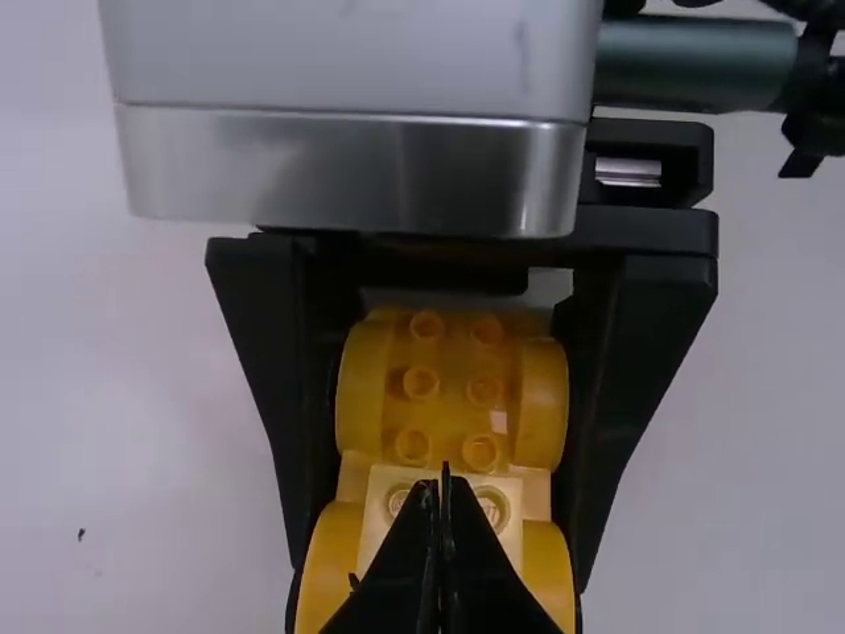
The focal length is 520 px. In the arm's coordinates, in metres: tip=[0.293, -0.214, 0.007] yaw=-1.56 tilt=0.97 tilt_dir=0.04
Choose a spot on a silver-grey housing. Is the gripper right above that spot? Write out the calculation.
Silver-grey housing: pixel (358, 171)
Going straight down, the gripper lands at: (444, 540)
Offset right in the image: about -0.005 m
Offset up in the image: about 0.021 m
Image right, in the arm's axes = (cos(yaw), sin(yaw)) = (cos(-1.56), sin(-1.56)) = (0.011, -1.000)
Image up, in the arm's axes = (-sin(yaw), cos(yaw)) = (1.000, 0.011)
Move = offset right * image right + offset up * image up = -0.005 * (0.011, -1.000) + 0.021 * (1.000, 0.011) = (0.021, 0.005) m
New position = tip + move = (0.293, -0.214) + (0.021, 0.005) = (0.314, -0.209) m
Distance to move = sqrt(0.021^2 + 0.005^2) = 0.022 m
Lined up (within 0.02 m)? 0.022 >= 0.02, so no
